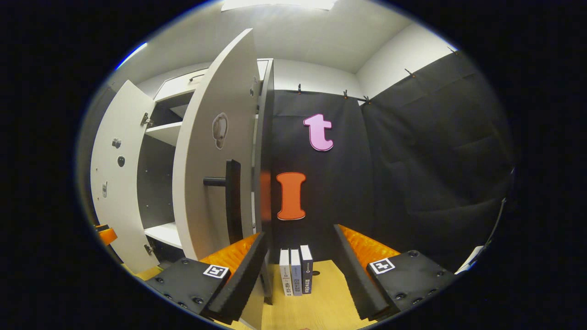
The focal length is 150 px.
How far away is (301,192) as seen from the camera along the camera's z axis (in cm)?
85.1

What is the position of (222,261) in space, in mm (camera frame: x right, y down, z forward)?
(-53, 78, 78)

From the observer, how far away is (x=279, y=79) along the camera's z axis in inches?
57.55

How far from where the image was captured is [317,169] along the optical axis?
0.884 metres

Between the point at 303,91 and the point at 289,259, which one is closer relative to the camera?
the point at 289,259

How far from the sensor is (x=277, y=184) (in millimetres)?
841

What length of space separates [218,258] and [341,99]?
1264 millimetres

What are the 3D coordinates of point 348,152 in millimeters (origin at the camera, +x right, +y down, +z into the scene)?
(367, -119, 927)

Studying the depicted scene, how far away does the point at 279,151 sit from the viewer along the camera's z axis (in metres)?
0.871

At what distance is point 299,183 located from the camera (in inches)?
33.67

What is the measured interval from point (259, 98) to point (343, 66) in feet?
7.531

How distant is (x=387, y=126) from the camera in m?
0.841

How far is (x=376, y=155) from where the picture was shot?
35.82 inches

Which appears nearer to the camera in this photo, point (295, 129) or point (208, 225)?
point (208, 225)

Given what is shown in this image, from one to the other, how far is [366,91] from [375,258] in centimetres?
221.6

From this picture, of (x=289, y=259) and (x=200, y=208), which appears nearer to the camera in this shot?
(x=200, y=208)

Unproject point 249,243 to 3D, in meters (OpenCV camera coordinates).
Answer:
(-0.042, 0.080, 0.118)

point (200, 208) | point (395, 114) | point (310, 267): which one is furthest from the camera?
point (395, 114)

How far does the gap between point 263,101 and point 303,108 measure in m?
0.655

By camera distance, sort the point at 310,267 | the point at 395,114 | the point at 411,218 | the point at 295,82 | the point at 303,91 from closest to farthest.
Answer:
the point at 310,267 → the point at 411,218 → the point at 395,114 → the point at 303,91 → the point at 295,82

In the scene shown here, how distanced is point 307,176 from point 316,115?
47.8cm

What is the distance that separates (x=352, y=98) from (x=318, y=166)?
764 mm

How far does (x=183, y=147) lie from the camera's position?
0.096 meters
